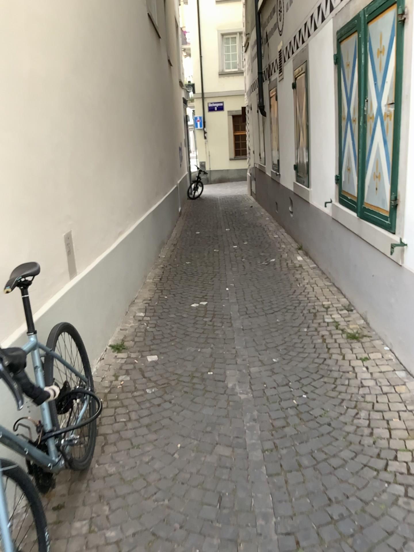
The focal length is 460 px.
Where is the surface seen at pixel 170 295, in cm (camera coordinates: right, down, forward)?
(-39, 22, 489)

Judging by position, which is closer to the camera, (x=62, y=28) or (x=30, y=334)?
(x=30, y=334)

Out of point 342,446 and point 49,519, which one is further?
point 342,446

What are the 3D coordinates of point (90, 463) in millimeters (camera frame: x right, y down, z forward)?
(-565, 912, 2238)

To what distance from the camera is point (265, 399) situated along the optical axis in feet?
9.29

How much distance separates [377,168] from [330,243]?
5.37 ft

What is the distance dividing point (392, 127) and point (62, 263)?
89.0 inches

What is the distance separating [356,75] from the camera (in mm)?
3607

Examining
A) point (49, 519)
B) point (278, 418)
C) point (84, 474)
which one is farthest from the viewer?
point (278, 418)

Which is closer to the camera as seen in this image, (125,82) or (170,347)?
(170,347)

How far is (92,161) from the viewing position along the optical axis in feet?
11.6

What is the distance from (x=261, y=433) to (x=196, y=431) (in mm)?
351

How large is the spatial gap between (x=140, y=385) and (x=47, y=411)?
4.17 ft

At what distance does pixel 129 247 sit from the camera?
4.53 meters

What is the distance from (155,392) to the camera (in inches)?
116

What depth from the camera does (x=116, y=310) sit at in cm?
405

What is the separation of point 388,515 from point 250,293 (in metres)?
3.08

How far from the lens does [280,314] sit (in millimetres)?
4191

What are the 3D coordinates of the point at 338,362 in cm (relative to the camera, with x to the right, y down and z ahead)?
(89, 60, 317)

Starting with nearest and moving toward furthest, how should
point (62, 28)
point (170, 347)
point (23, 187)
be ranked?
point (23, 187)
point (62, 28)
point (170, 347)

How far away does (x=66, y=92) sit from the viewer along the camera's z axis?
2.99 m

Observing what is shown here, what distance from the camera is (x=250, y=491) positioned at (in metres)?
2.09

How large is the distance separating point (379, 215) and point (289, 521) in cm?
225
